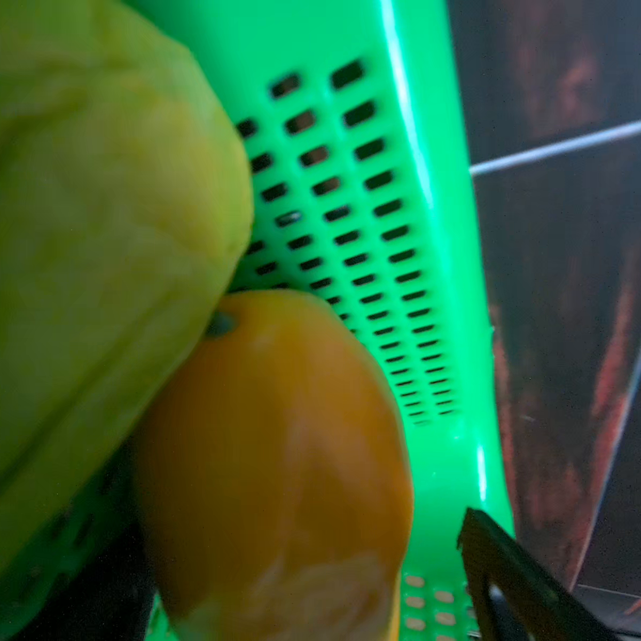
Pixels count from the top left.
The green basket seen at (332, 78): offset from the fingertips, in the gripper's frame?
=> 0.2 inches to the right, 3.8 inches up and 0.9 inches forward.
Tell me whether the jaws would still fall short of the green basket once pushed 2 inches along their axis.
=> No.
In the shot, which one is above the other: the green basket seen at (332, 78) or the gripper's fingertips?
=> The green basket seen at (332, 78).
